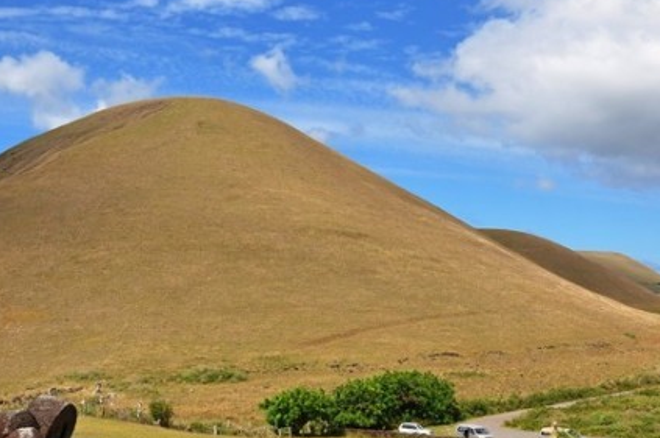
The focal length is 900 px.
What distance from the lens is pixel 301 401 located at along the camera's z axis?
56.8m

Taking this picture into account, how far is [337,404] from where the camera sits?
2307 inches

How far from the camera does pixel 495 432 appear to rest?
199 ft

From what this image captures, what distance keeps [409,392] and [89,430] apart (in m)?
24.5

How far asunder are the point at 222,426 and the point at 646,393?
37108 mm

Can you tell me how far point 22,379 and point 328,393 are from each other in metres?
28.1

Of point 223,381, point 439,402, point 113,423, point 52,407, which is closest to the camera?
point 52,407

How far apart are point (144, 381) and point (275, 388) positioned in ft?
38.7

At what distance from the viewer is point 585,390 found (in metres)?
76.4

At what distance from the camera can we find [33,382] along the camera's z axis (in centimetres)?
7429

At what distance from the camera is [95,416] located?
55.6 metres

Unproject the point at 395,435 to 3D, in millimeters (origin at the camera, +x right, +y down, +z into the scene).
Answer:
(4041, 13468, 55045)

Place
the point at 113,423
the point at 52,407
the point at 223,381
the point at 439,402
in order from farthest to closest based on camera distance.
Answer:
the point at 223,381
the point at 439,402
the point at 113,423
the point at 52,407

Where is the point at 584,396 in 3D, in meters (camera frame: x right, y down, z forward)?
(21.08, 14.86, 74.76)

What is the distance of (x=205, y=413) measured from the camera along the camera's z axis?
210 feet

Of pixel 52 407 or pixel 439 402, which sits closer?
pixel 52 407

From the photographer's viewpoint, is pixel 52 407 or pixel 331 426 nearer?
pixel 52 407

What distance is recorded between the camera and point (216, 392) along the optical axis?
71.9 m

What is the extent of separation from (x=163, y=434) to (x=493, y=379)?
129 feet

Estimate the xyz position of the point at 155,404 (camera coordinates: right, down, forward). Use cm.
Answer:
(-1160, 1236, 5846)

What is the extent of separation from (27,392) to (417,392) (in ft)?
103

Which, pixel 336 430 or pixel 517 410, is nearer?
pixel 336 430

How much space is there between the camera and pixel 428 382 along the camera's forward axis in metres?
64.6
